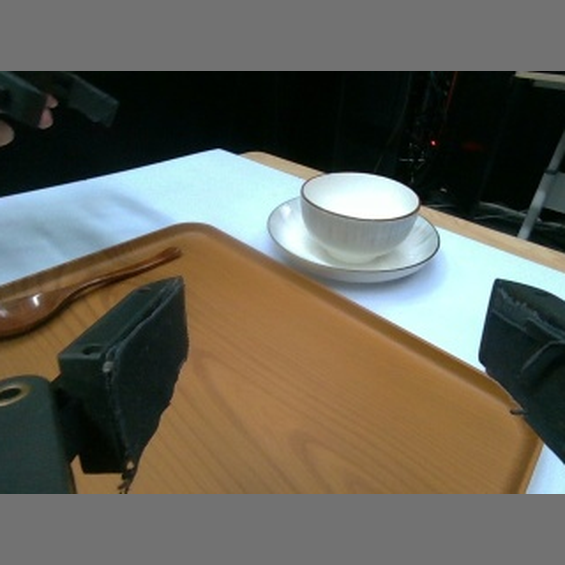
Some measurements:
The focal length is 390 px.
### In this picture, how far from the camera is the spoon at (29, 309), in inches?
about 11.9 inches

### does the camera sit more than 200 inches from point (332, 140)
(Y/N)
N

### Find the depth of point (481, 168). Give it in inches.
about 67.6 inches

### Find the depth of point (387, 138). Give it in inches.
about 72.9 inches

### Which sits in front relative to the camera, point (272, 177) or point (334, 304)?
point (334, 304)

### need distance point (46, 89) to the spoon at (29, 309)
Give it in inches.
about 7.3 inches

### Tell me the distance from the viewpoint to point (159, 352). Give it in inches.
about 3.2 inches

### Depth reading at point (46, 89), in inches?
about 12.9 inches

